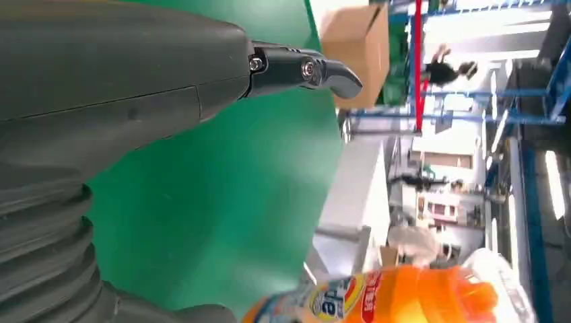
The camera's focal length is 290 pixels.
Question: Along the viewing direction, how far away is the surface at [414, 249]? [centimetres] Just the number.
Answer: 402

